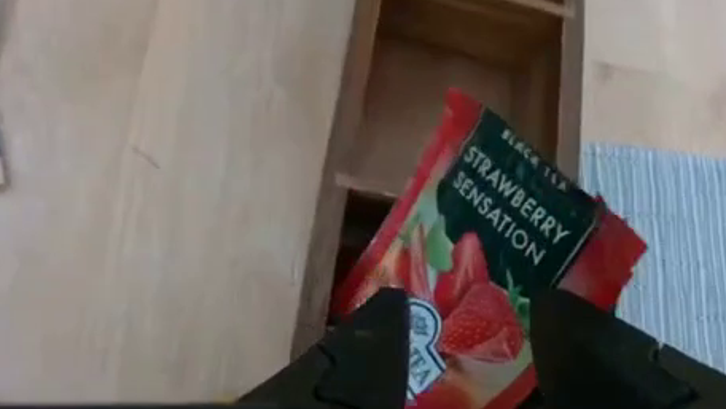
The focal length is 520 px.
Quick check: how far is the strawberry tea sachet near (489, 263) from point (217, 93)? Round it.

About 14 cm

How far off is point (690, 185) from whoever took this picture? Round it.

About 21 cm

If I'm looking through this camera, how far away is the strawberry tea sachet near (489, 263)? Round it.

About 12 cm

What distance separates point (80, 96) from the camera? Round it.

About 20 cm

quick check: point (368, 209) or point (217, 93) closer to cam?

Point (368, 209)

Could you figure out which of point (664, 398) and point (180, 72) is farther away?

Point (180, 72)

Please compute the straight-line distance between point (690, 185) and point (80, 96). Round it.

About 25 cm

